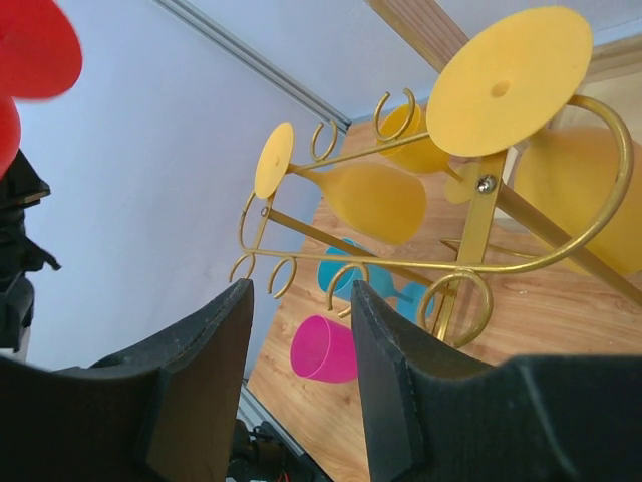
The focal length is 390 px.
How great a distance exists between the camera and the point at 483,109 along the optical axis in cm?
18.0

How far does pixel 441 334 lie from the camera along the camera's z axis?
1.781ft

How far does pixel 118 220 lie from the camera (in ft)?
2.711

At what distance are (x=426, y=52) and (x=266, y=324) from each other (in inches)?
30.87

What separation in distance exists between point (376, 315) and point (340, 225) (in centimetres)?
77.6

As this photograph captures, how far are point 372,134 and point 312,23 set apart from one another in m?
0.281

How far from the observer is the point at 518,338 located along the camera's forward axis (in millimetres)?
467

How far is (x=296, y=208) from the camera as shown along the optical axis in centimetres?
104.0

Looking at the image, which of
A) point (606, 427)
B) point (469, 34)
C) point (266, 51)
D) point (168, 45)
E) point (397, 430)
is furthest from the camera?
point (266, 51)

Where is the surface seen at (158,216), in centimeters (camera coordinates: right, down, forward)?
(-35.5, -4.9, 86.7)

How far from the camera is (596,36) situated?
544 mm

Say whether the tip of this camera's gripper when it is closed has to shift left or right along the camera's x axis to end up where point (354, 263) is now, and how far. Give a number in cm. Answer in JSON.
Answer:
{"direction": "right", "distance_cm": 2.8}

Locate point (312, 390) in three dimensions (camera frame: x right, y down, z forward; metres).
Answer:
(-0.011, 0.284, 0.730)

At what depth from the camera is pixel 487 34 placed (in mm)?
193

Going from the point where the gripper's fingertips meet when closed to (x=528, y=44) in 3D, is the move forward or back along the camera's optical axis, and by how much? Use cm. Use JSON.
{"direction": "forward", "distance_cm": 2.2}

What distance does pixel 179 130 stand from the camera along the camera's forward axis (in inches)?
34.38

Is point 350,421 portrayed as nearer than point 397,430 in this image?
No

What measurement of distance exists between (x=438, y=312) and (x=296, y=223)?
302mm

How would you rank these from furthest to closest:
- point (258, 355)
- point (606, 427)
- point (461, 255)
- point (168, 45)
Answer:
point (258, 355)
point (168, 45)
point (461, 255)
point (606, 427)

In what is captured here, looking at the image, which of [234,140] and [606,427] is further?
[234,140]

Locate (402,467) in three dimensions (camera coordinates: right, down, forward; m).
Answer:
(0.016, 0.043, 0.072)

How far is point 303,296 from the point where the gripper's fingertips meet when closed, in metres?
0.744

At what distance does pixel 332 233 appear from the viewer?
89.3 centimetres

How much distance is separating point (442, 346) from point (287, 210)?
3.129ft

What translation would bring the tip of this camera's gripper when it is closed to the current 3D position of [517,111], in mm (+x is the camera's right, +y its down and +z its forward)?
(91, -73, 15)

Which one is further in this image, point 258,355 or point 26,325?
point 258,355

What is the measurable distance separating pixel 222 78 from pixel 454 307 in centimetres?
72.7
